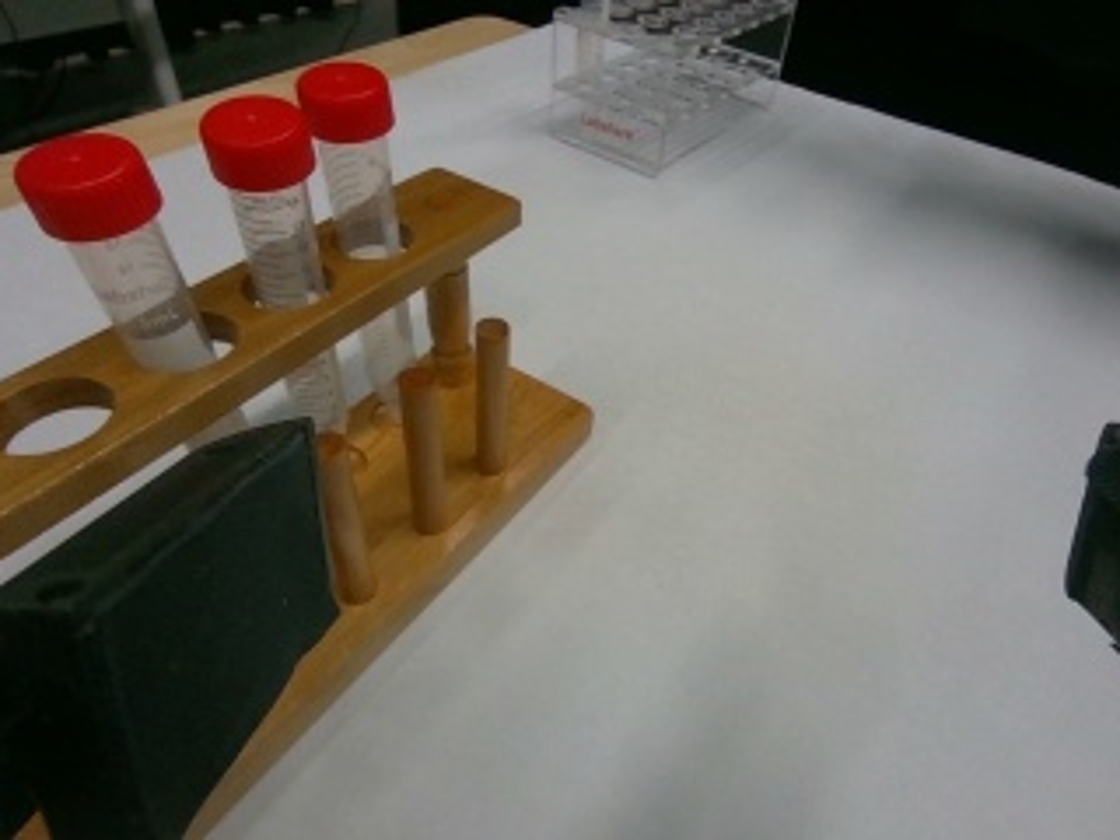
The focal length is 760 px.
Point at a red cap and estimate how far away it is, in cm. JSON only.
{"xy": [82, 176], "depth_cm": 13.4}
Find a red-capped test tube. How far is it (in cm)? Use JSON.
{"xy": [253, 127], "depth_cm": 15.3}
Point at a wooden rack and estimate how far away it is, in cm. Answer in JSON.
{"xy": [26, 491], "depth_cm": 13.9}
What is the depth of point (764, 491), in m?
0.275
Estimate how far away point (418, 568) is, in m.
0.219
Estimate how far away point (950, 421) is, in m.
0.312
